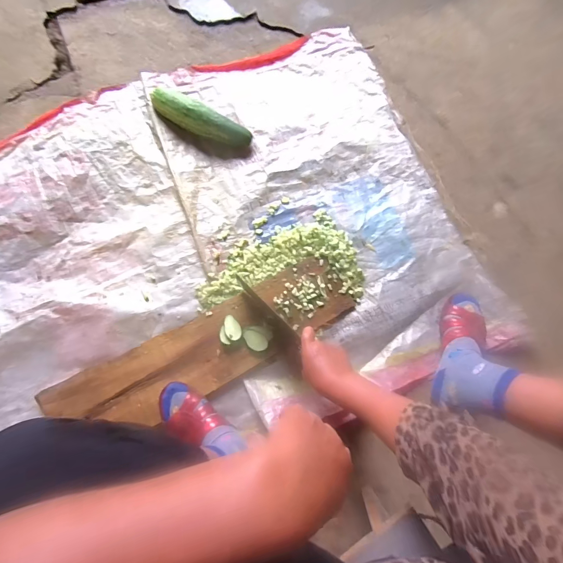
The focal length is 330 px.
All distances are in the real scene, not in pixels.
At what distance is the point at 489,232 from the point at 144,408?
838 mm

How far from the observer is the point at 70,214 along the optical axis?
75.9cm

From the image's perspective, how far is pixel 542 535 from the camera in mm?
241

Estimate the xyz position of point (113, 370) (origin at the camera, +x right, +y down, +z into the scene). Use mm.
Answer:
(-328, 173, 649)

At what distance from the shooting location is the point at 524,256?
0.769 metres

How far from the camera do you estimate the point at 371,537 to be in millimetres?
450

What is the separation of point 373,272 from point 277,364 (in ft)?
0.948

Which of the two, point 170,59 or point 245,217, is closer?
point 245,217

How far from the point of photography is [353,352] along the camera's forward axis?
686mm

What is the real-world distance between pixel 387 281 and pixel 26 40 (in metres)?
1.151

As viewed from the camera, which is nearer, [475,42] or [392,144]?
[392,144]

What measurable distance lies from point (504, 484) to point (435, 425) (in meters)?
0.080

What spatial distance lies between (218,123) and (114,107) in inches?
10.82

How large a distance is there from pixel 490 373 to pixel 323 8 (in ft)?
3.394

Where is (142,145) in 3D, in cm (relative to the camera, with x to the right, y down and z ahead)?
(-33.0, -32.2, 79.1)

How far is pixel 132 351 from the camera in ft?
2.166

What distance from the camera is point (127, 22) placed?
0.929m

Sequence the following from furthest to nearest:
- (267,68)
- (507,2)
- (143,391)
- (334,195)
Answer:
(507,2)
(267,68)
(334,195)
(143,391)

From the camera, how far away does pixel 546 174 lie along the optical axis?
2.691 feet

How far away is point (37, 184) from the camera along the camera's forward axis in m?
0.765

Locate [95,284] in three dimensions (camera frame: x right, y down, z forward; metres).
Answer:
(-0.400, 0.007, 0.717)

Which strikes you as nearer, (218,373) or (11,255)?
(218,373)

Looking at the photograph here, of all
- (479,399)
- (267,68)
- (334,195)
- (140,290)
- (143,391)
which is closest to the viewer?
(479,399)
